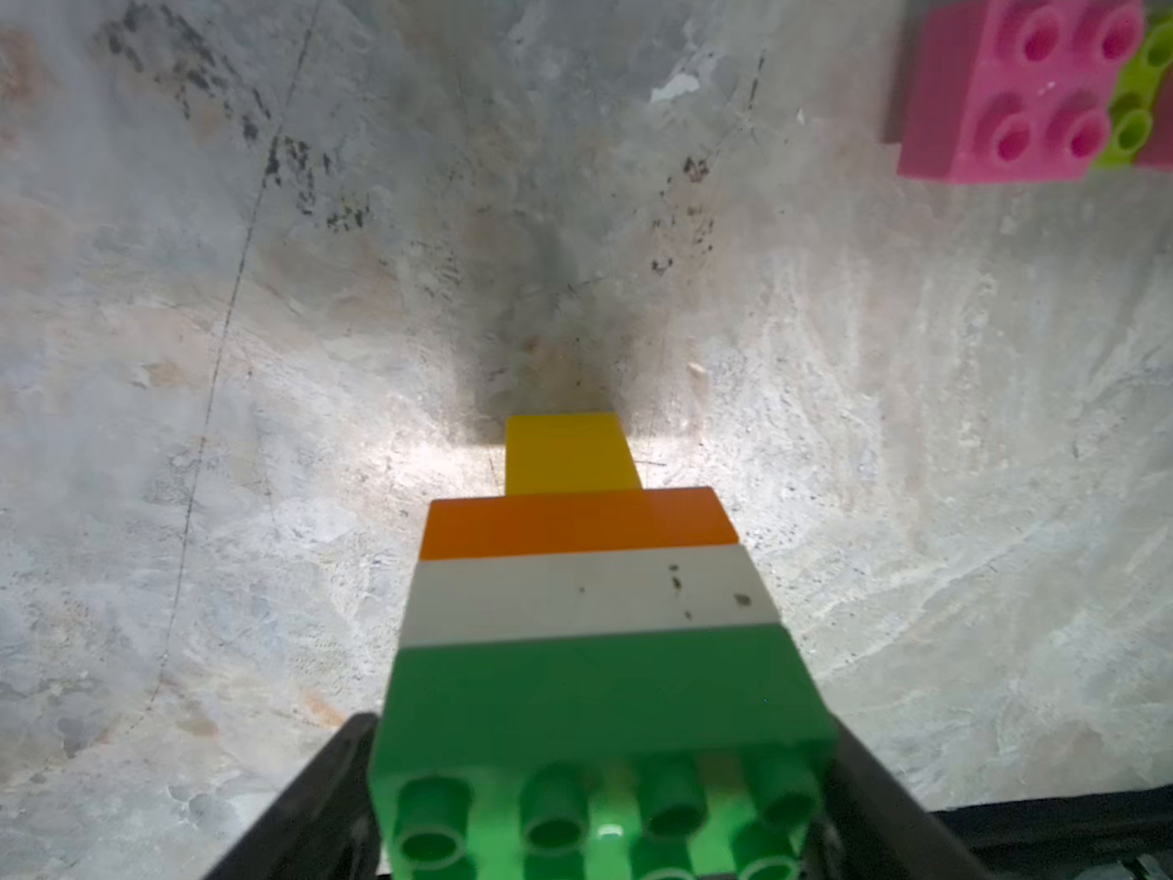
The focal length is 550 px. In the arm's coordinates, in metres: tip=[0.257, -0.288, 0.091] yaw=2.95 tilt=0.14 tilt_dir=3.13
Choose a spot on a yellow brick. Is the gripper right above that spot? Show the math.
Yellow brick: at (569, 454)
Where the gripper would land: (590, 733)
Offset right in the picture ≈ 0.002 m
Offset up in the picture ≈ 0.020 m
Picture right, in the arm's axes = (cos(yaw), sin(yaw)) = (cos(2.95), sin(2.95)) = (-0.982, 0.190)
Picture up, in the arm's axes = (-sin(yaw), cos(yaw)) = (-0.190, -0.982)
Move = offset right × picture right + offset up × picture up = 0.002 × (-0.982, 0.190) + 0.020 × (-0.190, -0.982) = (-0.006, -0.019) m
Goal = tip + move = (0.257, -0.288) + (-0.006, -0.019) = (0.251, -0.307) m
Length of the move = √((-0.006)² + (-0.019)²) = 0.01992 m
Lined up (within 0.02 m)? 0.01992 < 0.02, so yes
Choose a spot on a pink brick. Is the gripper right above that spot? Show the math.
Pink brick: at (1020, 59)
Where the gripper would land: (590, 733)
Offset right in the picture ≈ 0.090 m
Offset up in the picture ≈ 0.100 m
Picture right, in the arm's axes = (cos(yaw), sin(yaw)) = (cos(2.95), sin(2.95)) = (-0.982, 0.190)
Picture up, in the arm's axes = (-sin(yaw), cos(yaw)) = (-0.190, -0.982)
Move = offset right × picture right + offset up × picture up = 0.090 × (-0.982, 0.190) + 0.100 × (-0.190, -0.982) = (-0.107, -0.081) m
Goal = tip + move = (0.257, -0.288) + (-0.107, -0.081) = (0.150, -0.369) m
Length of the move = √((-0.107)² + (-0.081)²) = 0.134 m
Lined up (within 0.02 m)? 0.134 ≥ 0.02, so no
